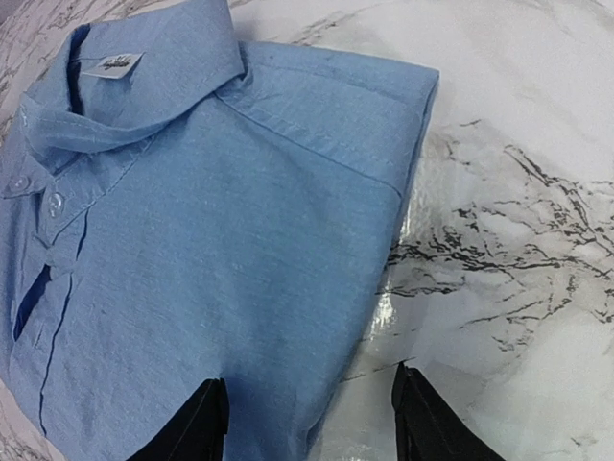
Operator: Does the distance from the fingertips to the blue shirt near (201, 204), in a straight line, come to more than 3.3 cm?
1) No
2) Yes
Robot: 2) Yes
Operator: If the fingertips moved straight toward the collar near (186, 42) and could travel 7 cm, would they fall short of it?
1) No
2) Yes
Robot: 2) Yes
